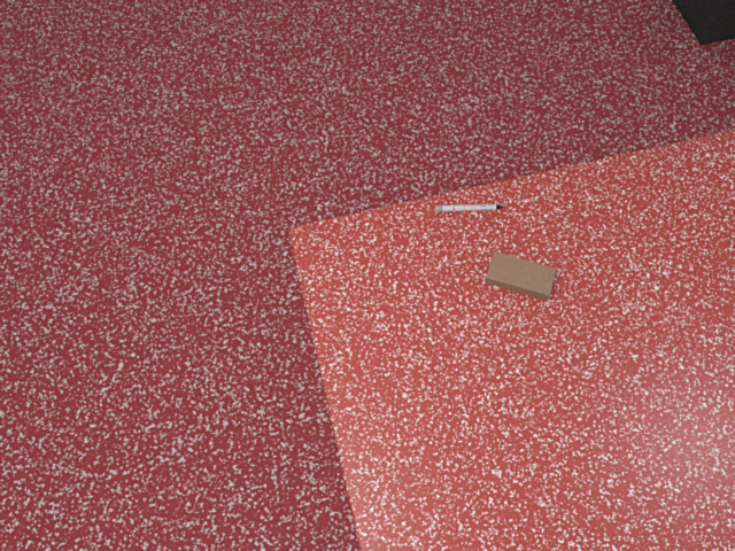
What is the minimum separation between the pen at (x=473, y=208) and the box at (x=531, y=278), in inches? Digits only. 3.1
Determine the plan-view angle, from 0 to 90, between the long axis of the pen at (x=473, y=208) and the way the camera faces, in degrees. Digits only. 88
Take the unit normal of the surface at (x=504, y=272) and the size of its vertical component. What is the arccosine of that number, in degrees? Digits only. 0
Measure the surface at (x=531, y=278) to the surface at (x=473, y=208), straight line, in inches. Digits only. 5.6
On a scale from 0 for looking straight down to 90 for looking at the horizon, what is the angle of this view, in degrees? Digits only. 28
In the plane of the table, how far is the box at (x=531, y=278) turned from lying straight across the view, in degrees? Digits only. 19
